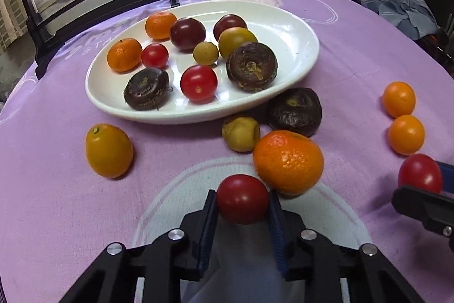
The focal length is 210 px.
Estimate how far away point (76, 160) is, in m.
0.14
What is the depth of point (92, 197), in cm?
12.8
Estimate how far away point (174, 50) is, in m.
0.22
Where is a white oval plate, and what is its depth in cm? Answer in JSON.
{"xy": [291, 39], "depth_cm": 21.5}
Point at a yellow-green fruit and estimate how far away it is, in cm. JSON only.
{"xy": [241, 132], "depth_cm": 13.4}
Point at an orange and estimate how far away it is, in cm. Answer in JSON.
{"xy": [287, 160], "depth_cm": 10.8}
